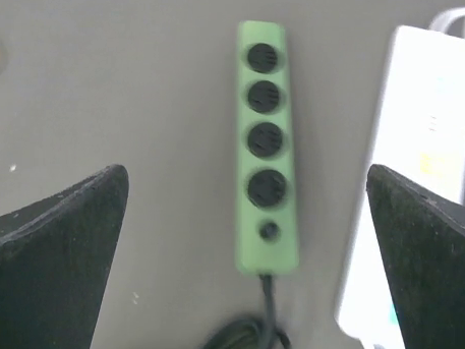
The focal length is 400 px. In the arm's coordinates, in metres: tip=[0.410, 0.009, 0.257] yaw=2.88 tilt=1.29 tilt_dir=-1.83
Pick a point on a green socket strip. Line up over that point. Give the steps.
Green socket strip: at (268, 229)
Spot straight below the gripper: (250, 239)
Offset right in the image ~ 0.013 m
Offset up in the image ~ 0.008 m
Image right, in the arm's axes = (cos(yaw), sin(yaw)) = (cos(2.88), sin(2.88)) = (-0.966, 0.259)
Image up, in the arm's axes = (-sin(yaw), cos(yaw)) = (-0.259, -0.966)
Move = offset right * image right + offset up * image up = 0.013 * (-0.966, 0.259) + 0.008 * (-0.259, -0.966) = (-0.015, -0.004) m
Target = tip + move = (0.410, 0.009) + (-0.015, -0.004) = (0.395, 0.005) m
Length of the move = sqrt((-0.015)**2 + (-0.004)**2) = 0.016 m
Lined up already (within 0.02 m)? 0.016 < 0.02, so yes
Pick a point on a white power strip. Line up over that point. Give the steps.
White power strip: at (423, 127)
Spot straight below the gripper: (250, 239)
Offset right in the image ~ 0.165 m
Offset up in the image ~ 0.106 m
Image right, in the arm's axes = (cos(yaw), sin(yaw)) = (cos(2.88), sin(2.88)) = (-0.966, 0.259)
Image up, in the arm's axes = (-sin(yaw), cos(yaw)) = (-0.259, -0.966)
Move = offset right * image right + offset up * image up = 0.165 * (-0.966, 0.259) + 0.106 * (-0.259, -0.966) = (-0.187, -0.060) m
Target = tip + move = (0.410, 0.009) + (-0.187, -0.060) = (0.223, -0.051) m
Length of the move = sqrt((-0.187)**2 + (-0.060)**2) = 0.196 m
Lined up already (within 0.02 m)? 0.196 >= 0.02, so no
